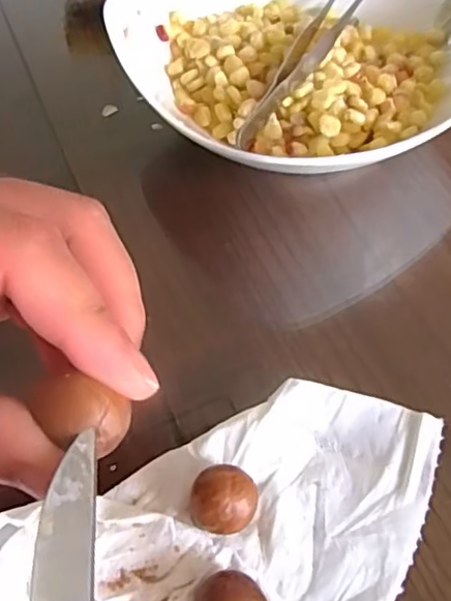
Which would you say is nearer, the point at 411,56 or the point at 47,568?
the point at 47,568

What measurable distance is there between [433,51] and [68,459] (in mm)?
283

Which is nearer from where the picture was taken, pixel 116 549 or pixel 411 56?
pixel 116 549

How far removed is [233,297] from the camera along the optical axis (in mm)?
296

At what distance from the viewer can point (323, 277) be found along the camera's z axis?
30.0 centimetres

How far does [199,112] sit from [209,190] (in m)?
0.047

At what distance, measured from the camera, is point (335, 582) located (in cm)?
22.5

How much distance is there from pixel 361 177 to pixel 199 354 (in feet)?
0.445

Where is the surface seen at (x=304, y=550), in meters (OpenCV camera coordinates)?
(0.028, 0.088, 0.230)

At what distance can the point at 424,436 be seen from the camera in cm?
24.2

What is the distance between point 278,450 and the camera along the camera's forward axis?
24.7 centimetres

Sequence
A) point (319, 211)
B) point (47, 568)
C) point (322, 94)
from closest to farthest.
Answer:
point (47, 568), point (322, 94), point (319, 211)

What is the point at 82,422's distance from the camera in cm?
15.3

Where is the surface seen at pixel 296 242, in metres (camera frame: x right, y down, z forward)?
(0.035, -0.029, 0.312)

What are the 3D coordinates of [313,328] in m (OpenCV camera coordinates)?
(0.040, 0.012, 0.286)

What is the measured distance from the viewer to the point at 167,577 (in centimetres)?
22.4

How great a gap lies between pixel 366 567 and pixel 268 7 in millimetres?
292

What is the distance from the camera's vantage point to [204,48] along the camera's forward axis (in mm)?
320

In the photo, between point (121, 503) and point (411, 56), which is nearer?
point (121, 503)

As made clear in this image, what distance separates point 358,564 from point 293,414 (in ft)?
0.184

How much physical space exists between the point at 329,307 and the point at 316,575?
113 mm

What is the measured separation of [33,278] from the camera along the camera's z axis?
149 millimetres

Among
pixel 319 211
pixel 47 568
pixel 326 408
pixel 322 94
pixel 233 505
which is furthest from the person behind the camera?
pixel 319 211
